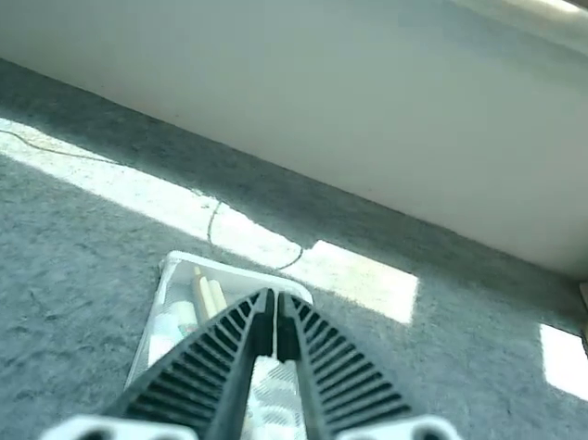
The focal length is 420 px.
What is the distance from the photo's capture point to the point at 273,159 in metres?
0.526

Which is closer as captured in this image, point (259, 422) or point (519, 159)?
point (259, 422)

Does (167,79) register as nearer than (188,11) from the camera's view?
No

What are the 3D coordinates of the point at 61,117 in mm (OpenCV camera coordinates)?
(-260, -115, 477)

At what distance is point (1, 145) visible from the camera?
1.358 ft

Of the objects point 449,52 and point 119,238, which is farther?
point 449,52

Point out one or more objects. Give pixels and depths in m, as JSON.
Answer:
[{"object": "pouch", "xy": [174, 312], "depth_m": 0.323}]

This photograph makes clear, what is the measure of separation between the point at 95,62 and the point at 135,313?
0.338 meters

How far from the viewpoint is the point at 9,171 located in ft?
1.280

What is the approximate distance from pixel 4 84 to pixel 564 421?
26.53 inches

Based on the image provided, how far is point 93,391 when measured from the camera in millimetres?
265

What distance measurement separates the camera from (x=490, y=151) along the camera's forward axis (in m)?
0.465

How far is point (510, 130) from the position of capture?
44.7 cm

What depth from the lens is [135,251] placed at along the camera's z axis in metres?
0.361

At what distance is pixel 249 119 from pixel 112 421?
456 mm

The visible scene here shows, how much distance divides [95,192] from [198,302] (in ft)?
0.522

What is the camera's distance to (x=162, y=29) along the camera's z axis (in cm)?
46.0

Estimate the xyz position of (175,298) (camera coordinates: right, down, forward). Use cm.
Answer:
(-9.3, 6.2, 33.4)
